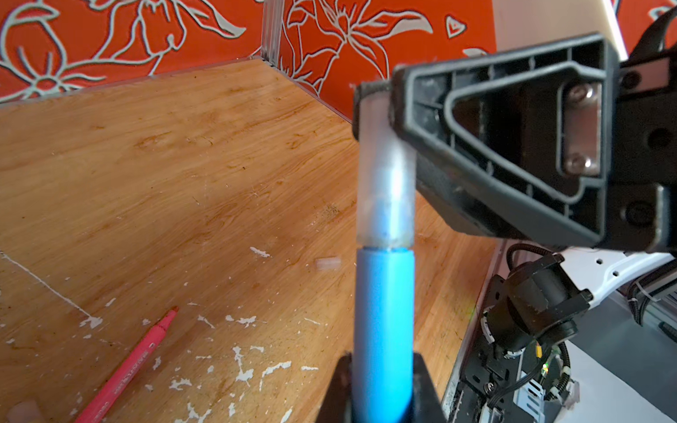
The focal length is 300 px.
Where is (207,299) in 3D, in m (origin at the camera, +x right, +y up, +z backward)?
(-0.150, -0.095, -0.376)

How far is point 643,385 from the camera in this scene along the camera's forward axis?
1.413 feet

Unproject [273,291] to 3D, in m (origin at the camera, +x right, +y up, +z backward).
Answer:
(-0.080, -0.095, -0.399)

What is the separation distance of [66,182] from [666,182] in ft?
1.876

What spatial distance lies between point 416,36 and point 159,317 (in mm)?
623

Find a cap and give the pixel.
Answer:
[386,175]

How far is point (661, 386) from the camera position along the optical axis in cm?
43.6

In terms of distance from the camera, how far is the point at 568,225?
84mm

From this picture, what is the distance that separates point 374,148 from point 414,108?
1.3 cm

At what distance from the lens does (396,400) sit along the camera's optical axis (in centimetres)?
6.8

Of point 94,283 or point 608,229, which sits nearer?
point 608,229

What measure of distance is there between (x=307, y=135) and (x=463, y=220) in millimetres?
548

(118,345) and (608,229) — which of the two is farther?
(118,345)

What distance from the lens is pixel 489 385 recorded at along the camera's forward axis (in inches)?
14.63

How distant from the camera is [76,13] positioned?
0.513 metres

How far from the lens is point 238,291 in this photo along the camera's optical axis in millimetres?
390

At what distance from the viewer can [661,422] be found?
398mm

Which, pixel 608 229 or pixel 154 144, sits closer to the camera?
pixel 608 229
